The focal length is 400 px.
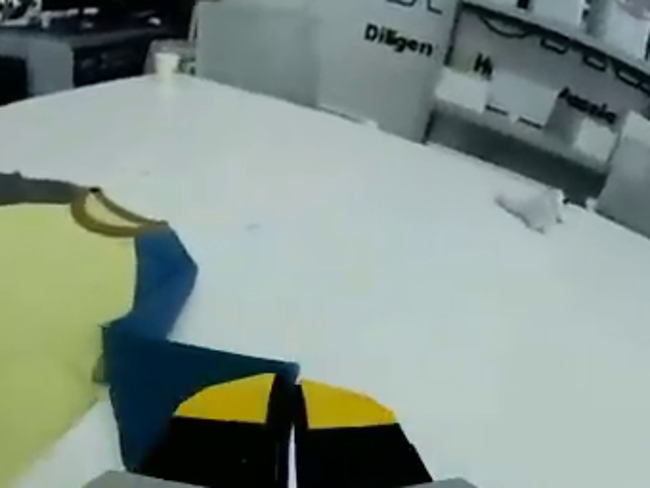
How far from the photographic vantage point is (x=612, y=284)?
0.563 m

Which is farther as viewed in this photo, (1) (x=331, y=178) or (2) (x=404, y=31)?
(2) (x=404, y=31)

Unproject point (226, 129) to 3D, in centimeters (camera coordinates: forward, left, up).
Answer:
(76.9, 19.5, 22.7)

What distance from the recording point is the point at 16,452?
0.611ft

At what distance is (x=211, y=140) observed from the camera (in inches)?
27.51

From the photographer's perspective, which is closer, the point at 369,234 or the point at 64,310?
the point at 64,310

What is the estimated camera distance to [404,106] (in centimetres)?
248.7

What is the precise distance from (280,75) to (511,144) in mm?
1492

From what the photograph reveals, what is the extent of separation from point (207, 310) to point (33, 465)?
21.0cm

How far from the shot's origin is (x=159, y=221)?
44.7cm

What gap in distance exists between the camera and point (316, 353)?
1.143 feet

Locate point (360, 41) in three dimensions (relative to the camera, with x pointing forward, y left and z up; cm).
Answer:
(239.5, -25.6, 130.0)

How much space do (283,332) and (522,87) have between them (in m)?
2.068

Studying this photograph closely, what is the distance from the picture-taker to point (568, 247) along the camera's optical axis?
638 millimetres

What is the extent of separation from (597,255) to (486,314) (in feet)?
1.259

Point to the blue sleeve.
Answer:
[190, 376]

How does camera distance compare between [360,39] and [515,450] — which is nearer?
[515,450]

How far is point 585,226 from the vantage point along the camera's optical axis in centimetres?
74.9
